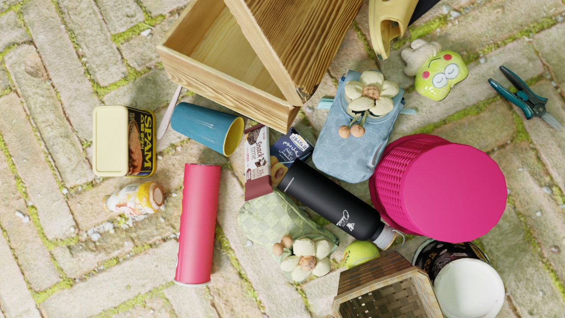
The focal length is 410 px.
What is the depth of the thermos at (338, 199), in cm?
69.3
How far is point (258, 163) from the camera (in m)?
0.722
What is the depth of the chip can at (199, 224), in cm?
76.2
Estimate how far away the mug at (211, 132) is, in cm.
76.1
